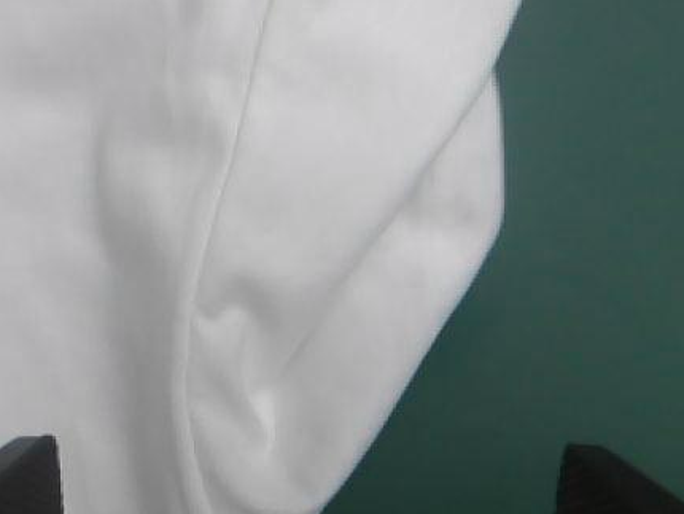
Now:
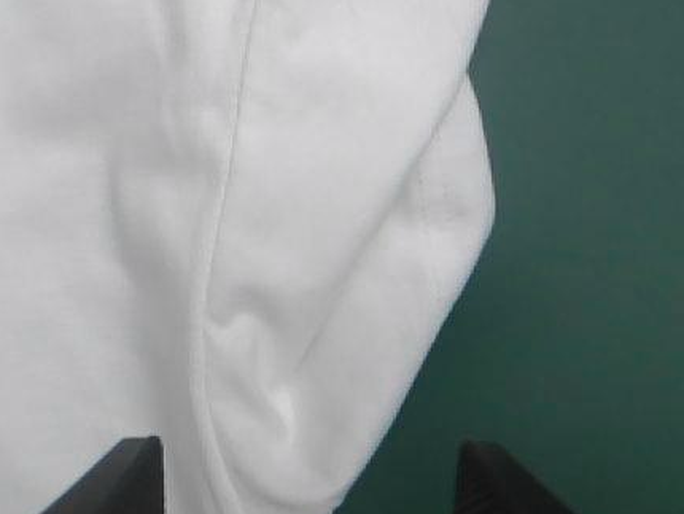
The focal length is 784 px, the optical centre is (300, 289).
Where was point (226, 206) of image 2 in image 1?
[227, 187]
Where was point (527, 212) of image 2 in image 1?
[538, 224]
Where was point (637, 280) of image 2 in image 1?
[643, 306]
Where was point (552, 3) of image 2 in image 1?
[585, 9]
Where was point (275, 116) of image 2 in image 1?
[290, 95]
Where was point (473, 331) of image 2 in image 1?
[470, 345]
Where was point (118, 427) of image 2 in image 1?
[80, 419]
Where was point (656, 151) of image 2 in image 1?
[675, 174]
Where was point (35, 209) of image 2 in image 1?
[9, 172]
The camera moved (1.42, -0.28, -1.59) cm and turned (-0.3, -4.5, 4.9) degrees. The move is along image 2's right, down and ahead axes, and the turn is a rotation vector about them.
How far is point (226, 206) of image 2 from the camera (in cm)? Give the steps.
Same point in image 1: (227, 187)
Lens distortion: small
Corrected for the turn = (227, 187) rotated by (0.3, 4.5, -4.9) degrees = (280, 187)
Shift in x = 280 − 226 = 54 px
Pixels from centre = 280 − 300 = -20 px
Depth = (focal length × move right − pixels from centre × move ahead) / shift = (784 × 1.42 − (-20) × (-1.59)) / 54 = (1113.28 − 31.8) / 54 = 1081.48 / 54 = 20.0 cm
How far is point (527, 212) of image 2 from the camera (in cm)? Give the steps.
Same point in image 1: (538, 224)
Lens distortion: small
Corrected for the turn = (538, 224) rotated by (0.3, 4.5, -4.9) degrees = (600, 195)
Shift in x = 600 − 527 = 73 px
Pixels from centre = 600 − 300 = 300 px
Depth = (focal length × move right − pixels from centre × move ahead) / shift = (784 × 1.42 − 300 × (-1.59)) / 73 = (1113.28 − (-477)) / 73 = 1590.28 / 73 = 21.8 cm
